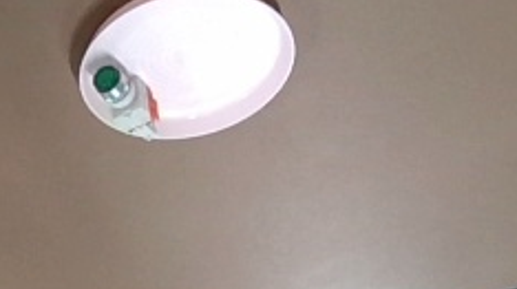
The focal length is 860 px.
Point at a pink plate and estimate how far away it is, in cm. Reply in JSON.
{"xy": [213, 51], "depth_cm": 71.9}
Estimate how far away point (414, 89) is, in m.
0.821
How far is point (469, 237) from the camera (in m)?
1.087
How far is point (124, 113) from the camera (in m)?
0.738
